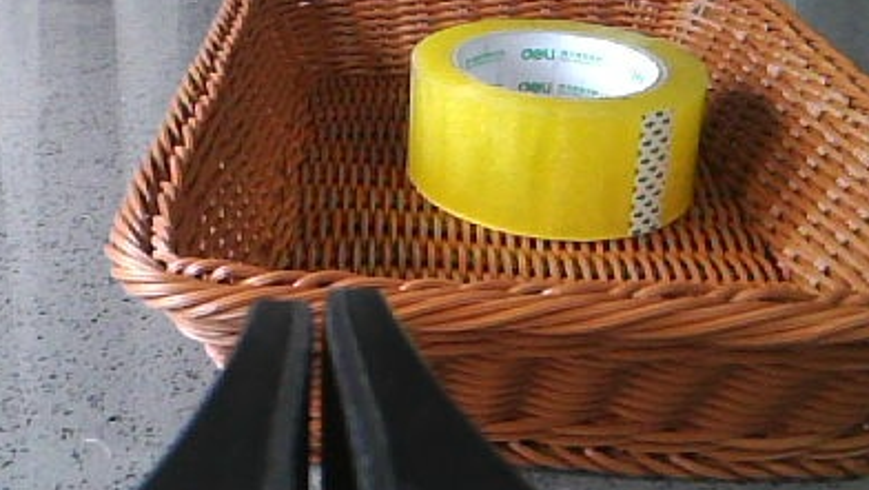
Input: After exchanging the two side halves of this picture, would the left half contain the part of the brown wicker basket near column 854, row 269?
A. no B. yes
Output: B
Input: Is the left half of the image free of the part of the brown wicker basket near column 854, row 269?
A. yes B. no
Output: A
